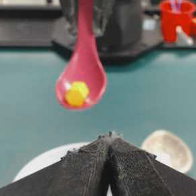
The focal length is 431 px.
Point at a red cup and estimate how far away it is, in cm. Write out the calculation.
Location: (177, 16)
Opposite edges: (161, 21), (191, 21)
Apparent span = 191 - 161 = 30 px
Real span: about 5.7 cm
Depth = focal length * real span / apparent span = 431 * 5.7 / 30 = 81.9 cm
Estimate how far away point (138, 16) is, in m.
0.727
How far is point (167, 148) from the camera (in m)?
0.516
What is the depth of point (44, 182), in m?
0.073
